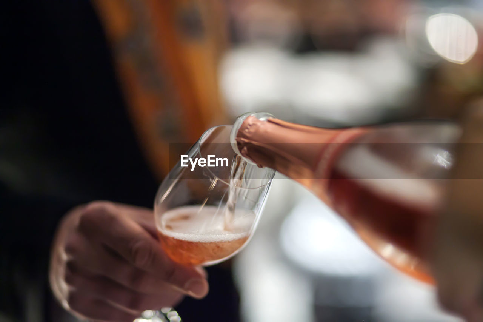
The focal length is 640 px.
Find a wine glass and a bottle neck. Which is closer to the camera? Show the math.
Wine glass: pixel (209, 205), depth ≈ 54.9 cm
Bottle neck: pixel (291, 146), depth ≈ 47.4 cm
Comparison: 47.4 < 54.9
Answer: bottle neck
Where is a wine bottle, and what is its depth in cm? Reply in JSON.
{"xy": [364, 177], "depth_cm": 43.3}
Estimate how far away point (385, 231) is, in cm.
42.6
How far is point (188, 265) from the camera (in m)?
0.586
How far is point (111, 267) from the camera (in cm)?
60.8
